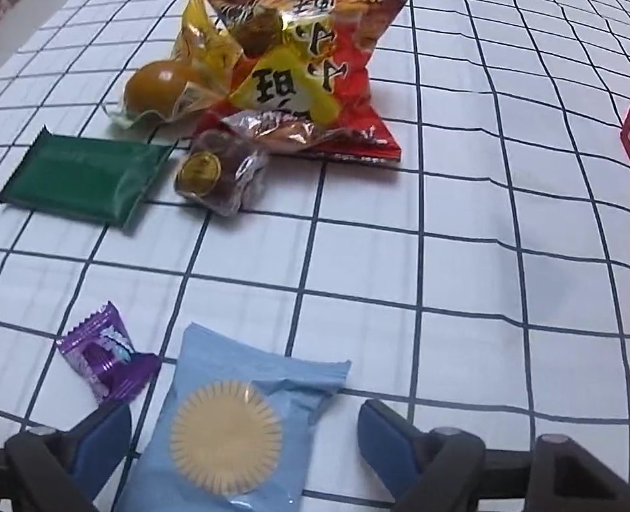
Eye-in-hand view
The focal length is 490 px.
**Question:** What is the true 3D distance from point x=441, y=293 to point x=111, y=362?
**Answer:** Estimated: 13.1 centimeters.

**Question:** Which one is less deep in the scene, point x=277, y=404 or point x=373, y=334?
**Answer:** It's point x=277, y=404.

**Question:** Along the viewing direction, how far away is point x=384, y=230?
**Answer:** I'd estimate 21.6 centimeters.

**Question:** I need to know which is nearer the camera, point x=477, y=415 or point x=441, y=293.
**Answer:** Looks like point x=477, y=415.

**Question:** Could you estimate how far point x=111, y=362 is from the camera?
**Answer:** About 16.5 centimeters from the camera.

